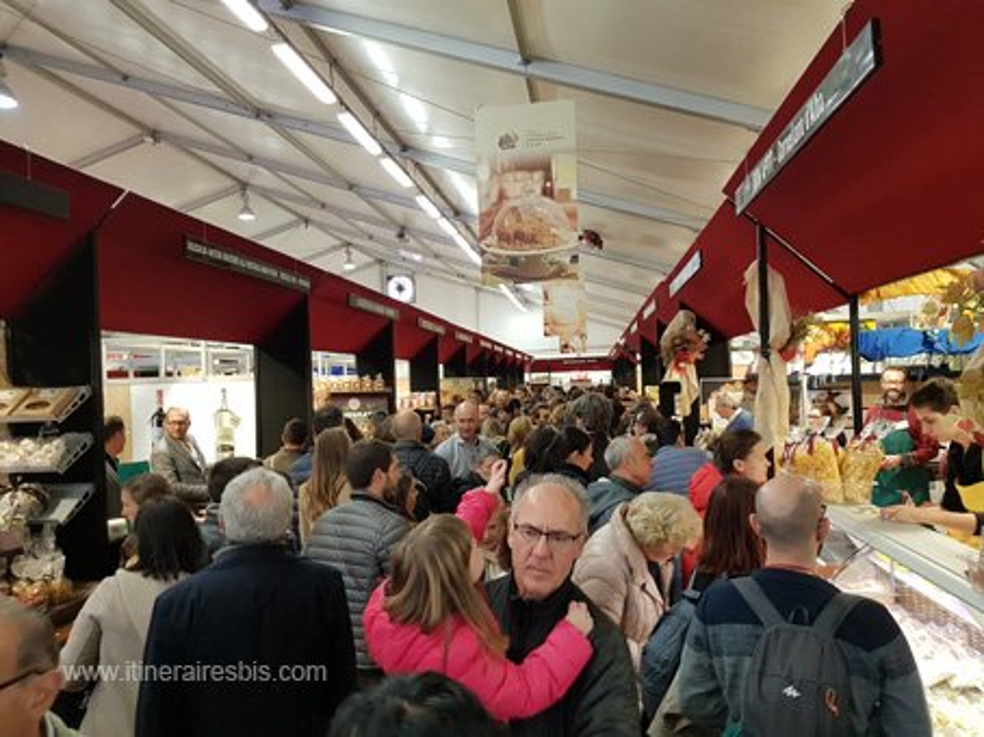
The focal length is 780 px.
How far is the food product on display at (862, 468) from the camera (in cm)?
368.4
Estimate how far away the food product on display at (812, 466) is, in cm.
377.3
